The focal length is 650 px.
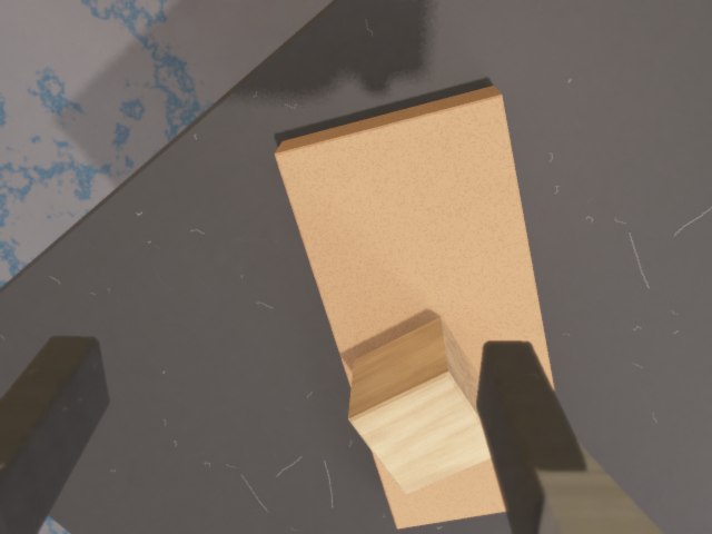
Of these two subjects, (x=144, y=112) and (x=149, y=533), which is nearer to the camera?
(x=149, y=533)

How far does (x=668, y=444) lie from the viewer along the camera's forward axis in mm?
357

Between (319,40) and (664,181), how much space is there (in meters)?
0.169

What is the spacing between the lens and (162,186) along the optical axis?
309mm

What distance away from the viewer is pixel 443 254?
0.290 m

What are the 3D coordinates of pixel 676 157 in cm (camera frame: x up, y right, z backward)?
(4.9, 14.5, -29.1)

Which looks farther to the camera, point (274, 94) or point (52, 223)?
point (52, 223)

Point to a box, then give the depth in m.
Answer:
[419,250], 0.290 m

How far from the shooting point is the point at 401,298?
0.300 m

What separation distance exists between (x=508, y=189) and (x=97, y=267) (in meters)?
0.207

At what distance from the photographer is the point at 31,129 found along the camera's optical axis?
97.0cm

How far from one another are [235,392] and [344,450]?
0.071 m

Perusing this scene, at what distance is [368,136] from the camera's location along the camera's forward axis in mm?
270

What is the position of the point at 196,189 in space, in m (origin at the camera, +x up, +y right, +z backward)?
(0.037, -0.076, -0.309)

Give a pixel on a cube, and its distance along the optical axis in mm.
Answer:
[418,407], 267 mm

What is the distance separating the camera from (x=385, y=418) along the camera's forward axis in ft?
0.886

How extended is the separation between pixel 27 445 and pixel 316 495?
0.315 m

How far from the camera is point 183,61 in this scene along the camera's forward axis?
91.8 cm

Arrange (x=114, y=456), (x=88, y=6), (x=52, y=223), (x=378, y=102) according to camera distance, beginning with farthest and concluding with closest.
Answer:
(x=52, y=223), (x=88, y=6), (x=114, y=456), (x=378, y=102)
